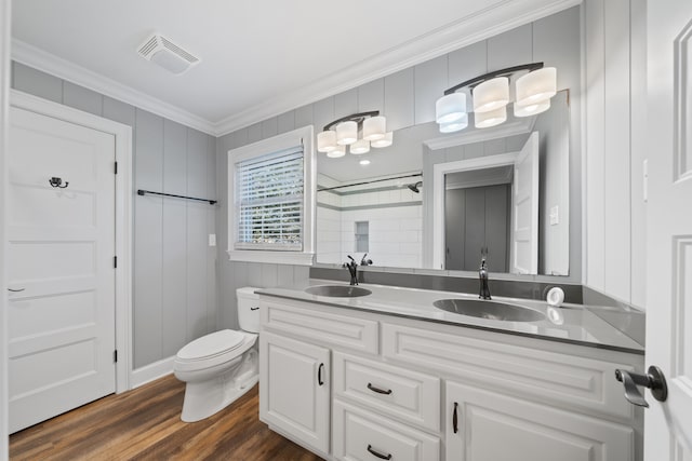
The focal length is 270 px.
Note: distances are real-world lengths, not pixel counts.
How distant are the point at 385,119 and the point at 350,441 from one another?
1855 millimetres

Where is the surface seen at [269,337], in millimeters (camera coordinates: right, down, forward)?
(-446, 627, 1592)

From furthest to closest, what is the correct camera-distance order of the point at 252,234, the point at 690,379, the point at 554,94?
the point at 252,234
the point at 554,94
the point at 690,379

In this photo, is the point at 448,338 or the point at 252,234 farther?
the point at 252,234

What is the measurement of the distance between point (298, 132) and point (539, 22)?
163 cm

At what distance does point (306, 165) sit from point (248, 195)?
2.58ft

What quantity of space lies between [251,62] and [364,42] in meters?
0.77

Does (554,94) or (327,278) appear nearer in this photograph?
(554,94)

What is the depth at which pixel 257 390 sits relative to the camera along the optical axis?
84.0 inches

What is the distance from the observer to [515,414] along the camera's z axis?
92cm

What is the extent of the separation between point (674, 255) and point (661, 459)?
0.41 metres

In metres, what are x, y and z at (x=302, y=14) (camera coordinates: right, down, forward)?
(-0.23, -1.15, 1.45)

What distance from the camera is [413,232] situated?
1720 millimetres

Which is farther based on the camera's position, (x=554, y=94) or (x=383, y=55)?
(x=383, y=55)

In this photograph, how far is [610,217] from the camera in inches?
40.0

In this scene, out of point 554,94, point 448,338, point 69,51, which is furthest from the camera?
point 69,51

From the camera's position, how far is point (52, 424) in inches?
67.9

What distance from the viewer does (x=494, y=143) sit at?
1.48 metres

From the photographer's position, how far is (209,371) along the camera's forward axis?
178cm

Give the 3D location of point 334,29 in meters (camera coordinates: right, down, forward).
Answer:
(-0.06, -1.15, 1.56)

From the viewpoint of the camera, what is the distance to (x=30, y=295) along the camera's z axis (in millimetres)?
1717

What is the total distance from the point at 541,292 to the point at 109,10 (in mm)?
2613

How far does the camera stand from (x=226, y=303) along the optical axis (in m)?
2.71
